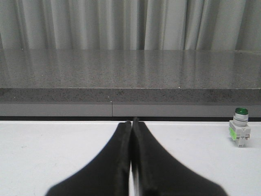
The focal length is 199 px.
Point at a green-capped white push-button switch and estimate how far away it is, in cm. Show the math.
Position in the image: (240, 131)
Edges: (239, 108), (239, 146)
Size in the image = 146 − 108 = 38 px
True size ≈ 8.5 cm
Depth = focal length × true size / size in the image = 199 × 8.5 / 38 = 44.5 cm
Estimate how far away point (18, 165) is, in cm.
38.6
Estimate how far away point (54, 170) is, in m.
0.374
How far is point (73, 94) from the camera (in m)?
0.521
